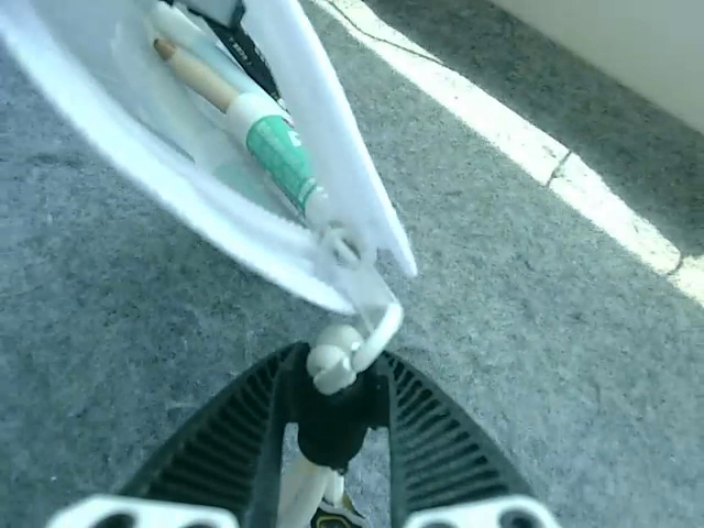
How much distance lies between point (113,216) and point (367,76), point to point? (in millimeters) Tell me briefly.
approx 197 mm
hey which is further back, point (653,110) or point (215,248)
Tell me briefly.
point (653,110)
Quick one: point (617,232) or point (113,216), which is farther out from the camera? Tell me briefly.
Point (617,232), it's more distant.
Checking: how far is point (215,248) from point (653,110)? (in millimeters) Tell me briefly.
Somewhere around 346 mm.
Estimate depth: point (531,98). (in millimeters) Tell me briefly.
Depth: 372 mm.
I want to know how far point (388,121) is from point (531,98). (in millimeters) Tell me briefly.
117 mm or so.
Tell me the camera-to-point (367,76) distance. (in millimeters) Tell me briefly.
It's 357 mm away.
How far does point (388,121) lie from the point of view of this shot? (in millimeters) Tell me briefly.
Somewhere near 338 mm.
